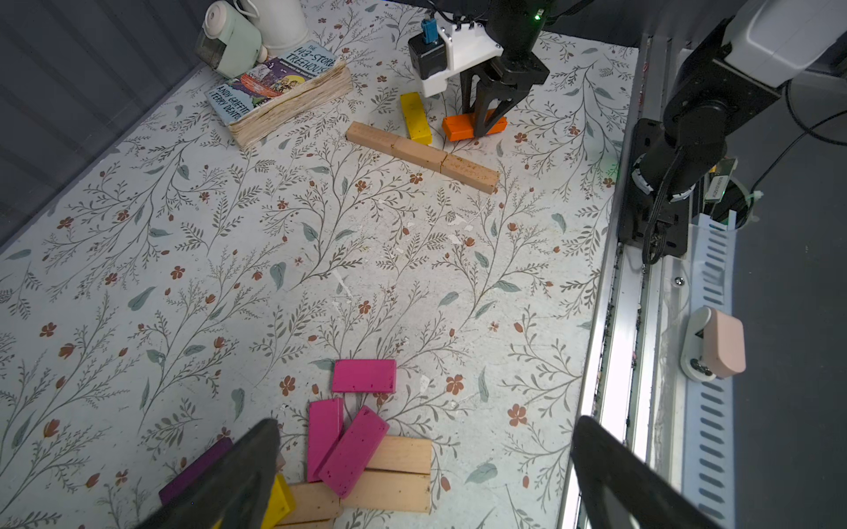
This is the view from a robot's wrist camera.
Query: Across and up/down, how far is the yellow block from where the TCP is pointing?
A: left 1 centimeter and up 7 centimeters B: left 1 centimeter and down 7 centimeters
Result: A
